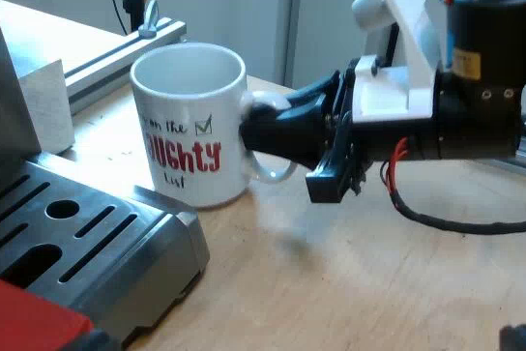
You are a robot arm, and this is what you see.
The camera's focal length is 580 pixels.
Operator: how wide the small yellow sticker is? Reply in plain English.
Robot: 0.6 inches or so.
Operator: Along the viewing direction, how far away is the small yellow sticker? Reply in plain English.
Robot: 13.0 inches, roughly.
